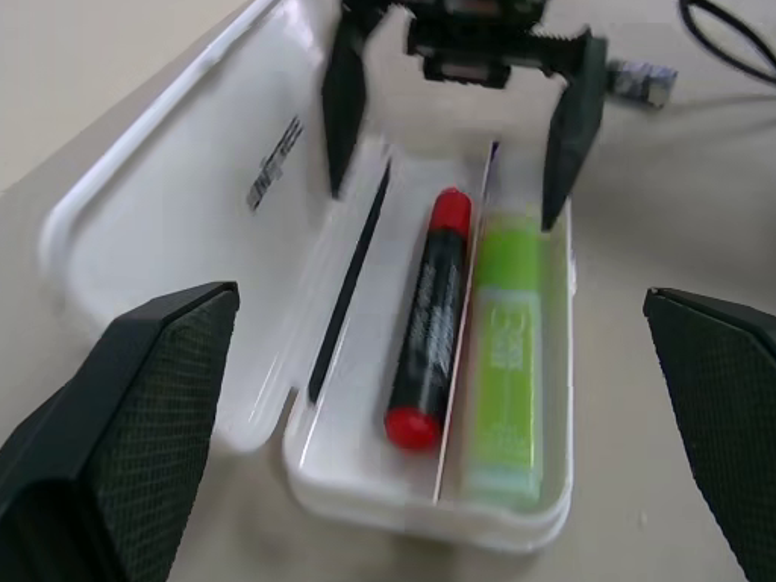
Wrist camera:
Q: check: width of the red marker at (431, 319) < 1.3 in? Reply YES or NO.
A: YES
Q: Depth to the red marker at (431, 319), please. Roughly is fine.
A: Approximately 22 cm
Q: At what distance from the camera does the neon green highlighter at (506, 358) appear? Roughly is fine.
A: Approximately 21 cm
